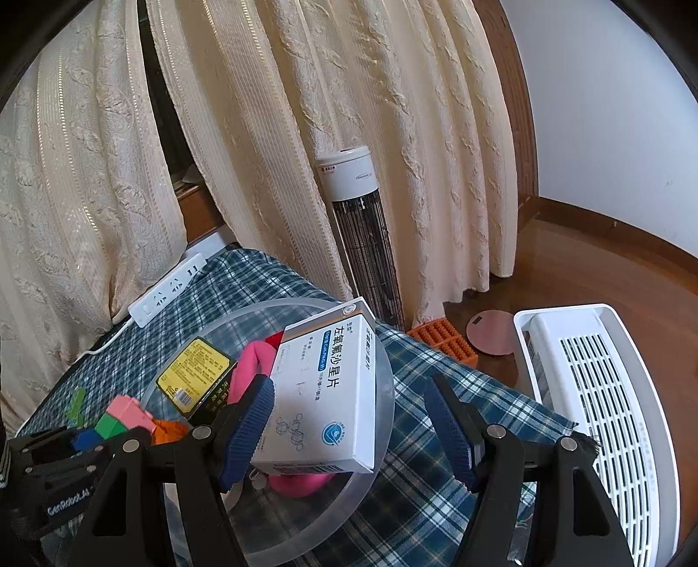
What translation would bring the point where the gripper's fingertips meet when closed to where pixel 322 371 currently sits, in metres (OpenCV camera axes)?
(-0.016, -0.003, 0.008)

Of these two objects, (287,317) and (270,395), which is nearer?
(270,395)

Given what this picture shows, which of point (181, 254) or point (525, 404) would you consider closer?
point (525, 404)

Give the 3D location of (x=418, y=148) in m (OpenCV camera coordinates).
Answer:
(0.186, -0.436, 0.629)

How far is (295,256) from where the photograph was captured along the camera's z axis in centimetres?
57.1

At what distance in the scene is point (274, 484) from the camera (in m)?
0.126

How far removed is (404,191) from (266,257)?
46.3 cm

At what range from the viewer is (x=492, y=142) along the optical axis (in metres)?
0.843

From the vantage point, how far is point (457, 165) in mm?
842

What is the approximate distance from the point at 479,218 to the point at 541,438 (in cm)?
106.0

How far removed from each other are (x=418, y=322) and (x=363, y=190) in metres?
0.634

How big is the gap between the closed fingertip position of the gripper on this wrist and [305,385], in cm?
2.6

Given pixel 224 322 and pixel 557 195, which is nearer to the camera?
pixel 224 322

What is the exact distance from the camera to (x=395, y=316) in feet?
2.578

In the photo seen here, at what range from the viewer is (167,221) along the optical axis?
1.227 feet

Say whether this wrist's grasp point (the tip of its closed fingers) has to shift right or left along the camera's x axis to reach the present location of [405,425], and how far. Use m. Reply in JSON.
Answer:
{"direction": "right", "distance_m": 0.033}

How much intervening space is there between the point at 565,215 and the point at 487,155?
4.689 feet

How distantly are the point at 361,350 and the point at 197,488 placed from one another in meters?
0.104

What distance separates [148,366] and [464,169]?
109.0 cm

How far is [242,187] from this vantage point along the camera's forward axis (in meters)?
0.509

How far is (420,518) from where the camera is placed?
103mm

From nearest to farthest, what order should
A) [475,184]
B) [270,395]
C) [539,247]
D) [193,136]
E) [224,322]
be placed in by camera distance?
[270,395] → [224,322] → [193,136] → [475,184] → [539,247]

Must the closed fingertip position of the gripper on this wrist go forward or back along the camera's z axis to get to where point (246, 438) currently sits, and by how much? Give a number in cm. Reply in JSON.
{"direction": "back", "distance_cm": 5.0}

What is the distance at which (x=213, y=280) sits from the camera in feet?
1.419

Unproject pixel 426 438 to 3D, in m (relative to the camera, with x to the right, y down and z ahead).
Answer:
(0.045, 0.077, 0.140)

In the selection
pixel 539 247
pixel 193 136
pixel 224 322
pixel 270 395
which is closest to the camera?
pixel 270 395

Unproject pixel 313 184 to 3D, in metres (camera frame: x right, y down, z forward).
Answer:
(-0.070, -0.227, 0.461)
